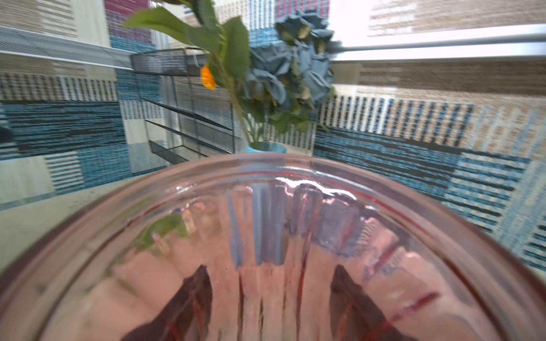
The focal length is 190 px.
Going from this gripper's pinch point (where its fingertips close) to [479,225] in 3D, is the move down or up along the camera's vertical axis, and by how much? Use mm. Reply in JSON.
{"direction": "down", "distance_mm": 37}

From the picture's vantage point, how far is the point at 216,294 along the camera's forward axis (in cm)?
11.6

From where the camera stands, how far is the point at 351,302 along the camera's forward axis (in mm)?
70

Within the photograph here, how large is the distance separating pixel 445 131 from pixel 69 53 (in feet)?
2.942

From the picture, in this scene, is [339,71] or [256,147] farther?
[339,71]

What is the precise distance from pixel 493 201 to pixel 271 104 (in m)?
0.374

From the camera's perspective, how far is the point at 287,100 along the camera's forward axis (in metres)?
0.313

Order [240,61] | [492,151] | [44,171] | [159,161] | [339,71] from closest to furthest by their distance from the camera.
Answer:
[240,61] → [492,151] → [339,71] → [44,171] → [159,161]

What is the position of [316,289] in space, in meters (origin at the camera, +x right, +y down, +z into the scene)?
(0.020, 0.047, 0.080)

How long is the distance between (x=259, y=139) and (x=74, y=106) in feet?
2.101

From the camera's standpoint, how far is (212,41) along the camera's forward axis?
0.206 metres

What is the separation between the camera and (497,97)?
10.62 inches

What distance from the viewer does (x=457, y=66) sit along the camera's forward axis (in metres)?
0.285

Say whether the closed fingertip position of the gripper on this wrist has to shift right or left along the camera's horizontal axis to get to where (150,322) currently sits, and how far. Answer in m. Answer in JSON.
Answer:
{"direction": "left", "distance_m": 0.049}

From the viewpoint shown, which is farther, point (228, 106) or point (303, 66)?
point (228, 106)

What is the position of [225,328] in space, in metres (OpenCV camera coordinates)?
(-0.015, 0.049, 0.063)

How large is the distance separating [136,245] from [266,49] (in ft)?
0.965

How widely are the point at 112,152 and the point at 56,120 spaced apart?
0.523 ft

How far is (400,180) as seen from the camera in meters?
0.366

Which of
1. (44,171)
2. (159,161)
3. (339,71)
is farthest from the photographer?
(159,161)

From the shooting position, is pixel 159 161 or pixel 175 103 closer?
pixel 175 103

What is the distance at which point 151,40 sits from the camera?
705 millimetres

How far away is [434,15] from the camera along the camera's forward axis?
28.4 cm

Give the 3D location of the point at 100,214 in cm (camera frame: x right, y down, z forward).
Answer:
(-7.0, 1.8, 7.9)

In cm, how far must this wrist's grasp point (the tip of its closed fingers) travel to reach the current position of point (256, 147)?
26.6

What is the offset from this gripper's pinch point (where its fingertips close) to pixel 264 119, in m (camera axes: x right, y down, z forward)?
(-0.008, -0.131, 0.243)

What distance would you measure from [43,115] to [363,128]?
0.849 m
